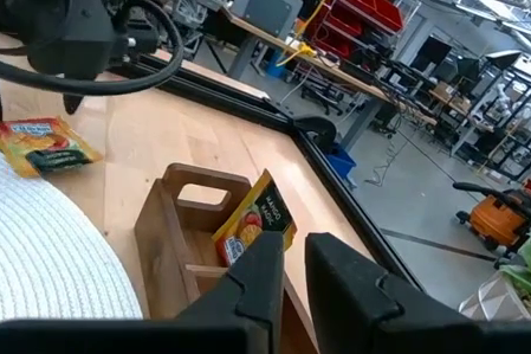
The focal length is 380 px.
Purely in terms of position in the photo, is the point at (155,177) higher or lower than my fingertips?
higher
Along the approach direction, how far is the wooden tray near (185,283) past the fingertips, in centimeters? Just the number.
8.3
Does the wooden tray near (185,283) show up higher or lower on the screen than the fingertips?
lower
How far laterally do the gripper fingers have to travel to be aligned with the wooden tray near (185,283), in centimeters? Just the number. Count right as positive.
-5.1
